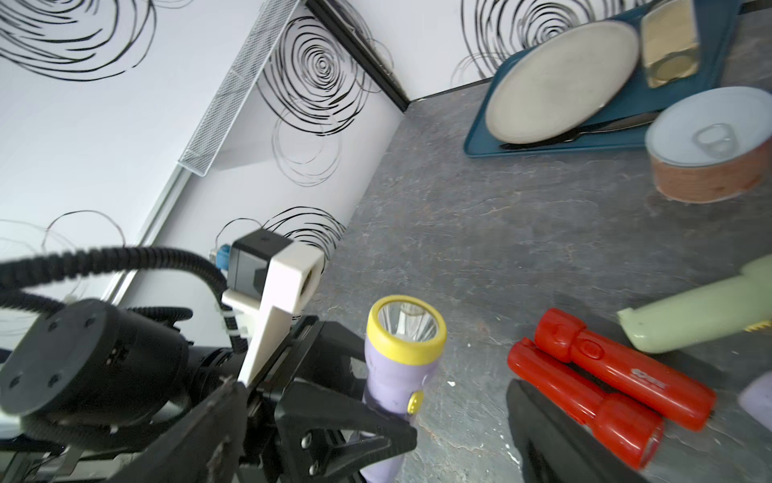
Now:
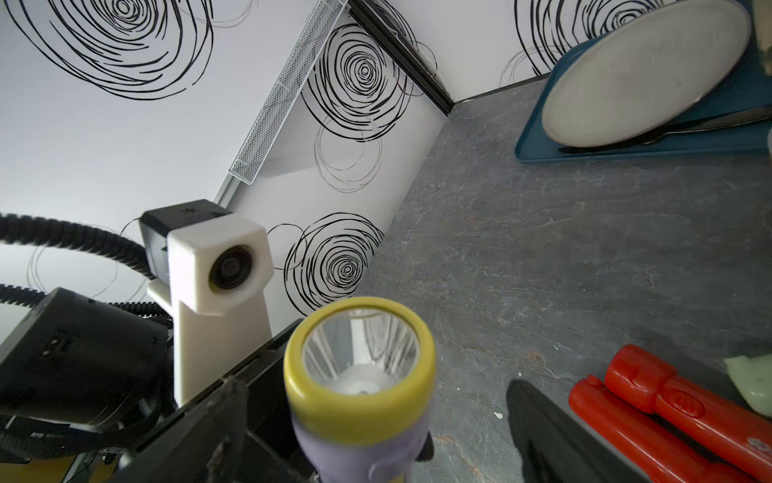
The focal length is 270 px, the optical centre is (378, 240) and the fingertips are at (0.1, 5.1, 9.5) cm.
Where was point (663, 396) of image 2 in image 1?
[575, 346]
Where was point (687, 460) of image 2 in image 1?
[591, 393]
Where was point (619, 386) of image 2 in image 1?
[545, 343]
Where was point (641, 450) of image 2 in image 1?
[561, 392]
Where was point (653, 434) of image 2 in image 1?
[569, 379]
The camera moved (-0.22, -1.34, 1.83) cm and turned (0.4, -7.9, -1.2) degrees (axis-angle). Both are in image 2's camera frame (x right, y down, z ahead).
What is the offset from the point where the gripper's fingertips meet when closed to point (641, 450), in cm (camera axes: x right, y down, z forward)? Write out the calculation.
In image 1: (561, 392)
Lens distortion: small, but non-square pixels can throw off triangulation
Estimated depth ≈ 21.4 cm
Right of the camera ≈ 21.0 cm
Down from the camera ≈ 15.5 cm
Offset = (right, down, depth) - fingertips = (21.0, 15.5, 21.4) - (0.1, 5.1, 9.5) = (20.9, 10.4, 11.9) cm
Would closing now pinch that exact spot? no
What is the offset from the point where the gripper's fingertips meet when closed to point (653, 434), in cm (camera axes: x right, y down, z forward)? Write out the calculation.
In image 1: (569, 379)
Lens distortion: small
Without the rotation = (569, 379) rotated by (-0.4, 7.9, 1.2) degrees = (629, 403)
Shift in y = 403 - 434 = -31 px
Pixels from centre = 403 - 240 = 163 px
Depth = (focal length × move down - pixels from centre × move ahead) / shift = (270 × (-1.34) - 163 × 1.83) / (-31) = (-361.8 - 298.29) / (-31) = -660.09 / (-31) = 21.3 cm
Right of the camera ≈ 21.8 cm
Down from the camera ≈ 14.3 cm
Offset = (right, down, depth) - fingertips = (21.8, 14.3, 21.3) - (0.1, 5.1, 9.5) = (21.7, 9.2, 11.8) cm
Would closing now pinch that exact spot? no
